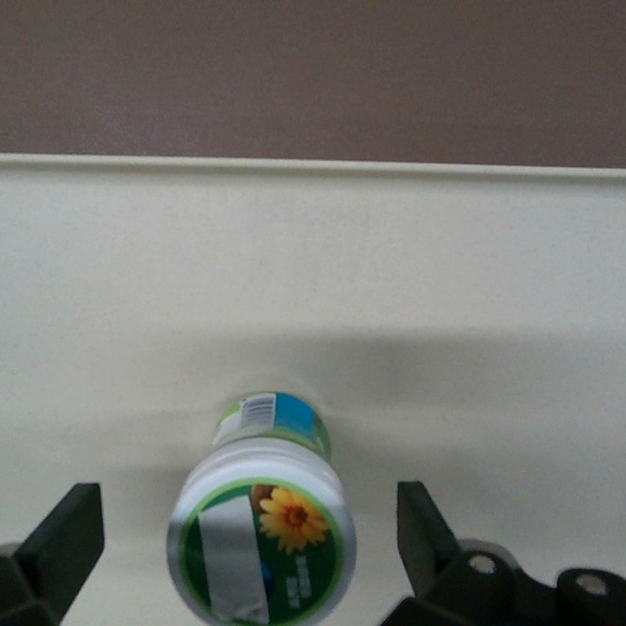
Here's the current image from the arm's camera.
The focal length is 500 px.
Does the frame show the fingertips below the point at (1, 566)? No.
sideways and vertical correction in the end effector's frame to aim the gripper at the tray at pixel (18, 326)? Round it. Shift 10 cm left and 4 cm up.
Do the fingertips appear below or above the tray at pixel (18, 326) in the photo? In the photo, the fingertips are below the tray at pixel (18, 326).
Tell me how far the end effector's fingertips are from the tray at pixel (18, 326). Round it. The tray at pixel (18, 326) is 13 cm away.
